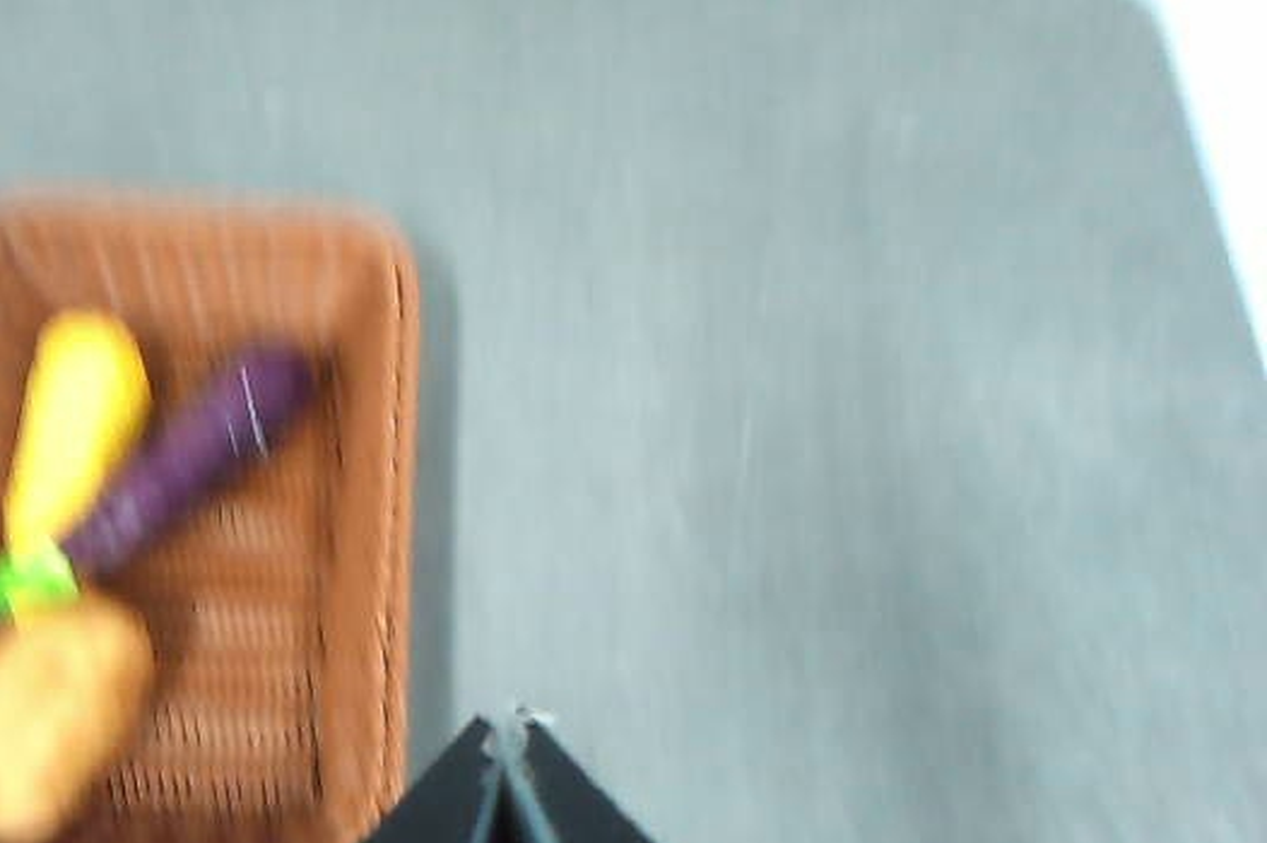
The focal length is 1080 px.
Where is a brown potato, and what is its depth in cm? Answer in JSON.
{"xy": [42, 723], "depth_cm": 39.0}
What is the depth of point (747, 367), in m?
0.575
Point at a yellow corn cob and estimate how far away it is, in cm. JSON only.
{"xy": [75, 429], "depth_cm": 44.9}
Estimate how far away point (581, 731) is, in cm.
48.2
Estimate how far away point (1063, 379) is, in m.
0.596
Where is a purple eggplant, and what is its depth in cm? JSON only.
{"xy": [181, 473], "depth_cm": 44.1}
